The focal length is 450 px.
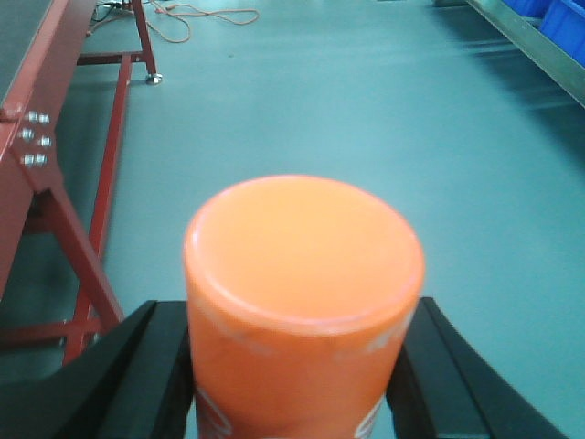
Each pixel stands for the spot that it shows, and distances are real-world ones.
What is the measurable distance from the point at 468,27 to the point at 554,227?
1.442 m

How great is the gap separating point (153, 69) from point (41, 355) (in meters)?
1.268

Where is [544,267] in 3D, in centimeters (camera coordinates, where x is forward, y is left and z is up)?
(140.8, -80.9, -20.9)

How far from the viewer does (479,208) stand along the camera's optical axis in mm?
1566

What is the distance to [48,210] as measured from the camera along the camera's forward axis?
2.526ft

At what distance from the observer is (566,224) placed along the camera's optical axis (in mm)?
1538

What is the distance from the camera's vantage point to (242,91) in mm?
2001

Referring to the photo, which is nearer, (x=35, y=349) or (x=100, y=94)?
(x=35, y=349)

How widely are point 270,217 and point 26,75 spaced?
2.425ft

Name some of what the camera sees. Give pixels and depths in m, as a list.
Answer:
- orange cylinder (306, 265): 0.092 m

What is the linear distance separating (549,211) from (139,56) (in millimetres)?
1705

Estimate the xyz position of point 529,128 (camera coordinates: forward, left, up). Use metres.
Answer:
(1.897, -1.030, 0.296)

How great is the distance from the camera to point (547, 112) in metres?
1.984

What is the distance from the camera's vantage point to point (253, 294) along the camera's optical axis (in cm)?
8.5

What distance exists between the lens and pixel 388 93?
2036 millimetres

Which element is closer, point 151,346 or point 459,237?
point 151,346

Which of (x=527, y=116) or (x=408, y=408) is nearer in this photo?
(x=408, y=408)

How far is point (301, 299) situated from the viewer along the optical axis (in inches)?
3.34
